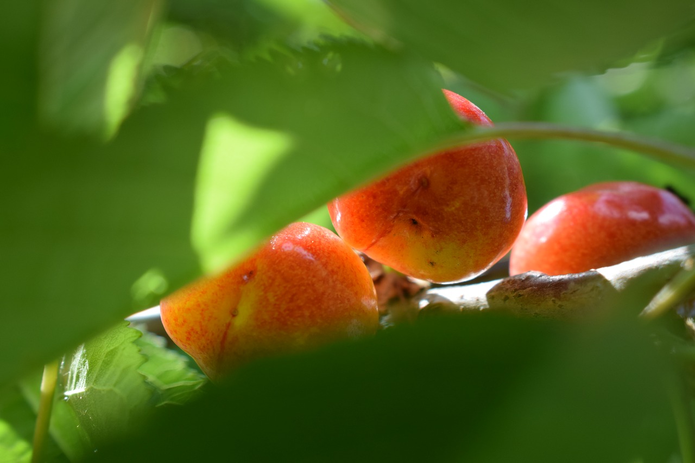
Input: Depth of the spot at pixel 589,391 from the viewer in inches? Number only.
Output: 2.6
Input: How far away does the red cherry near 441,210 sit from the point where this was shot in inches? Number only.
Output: 4.1
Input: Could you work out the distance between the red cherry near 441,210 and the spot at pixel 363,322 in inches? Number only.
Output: 0.6
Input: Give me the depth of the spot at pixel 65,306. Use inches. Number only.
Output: 2.7
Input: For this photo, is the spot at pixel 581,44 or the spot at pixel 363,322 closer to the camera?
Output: spot at pixel 581,44
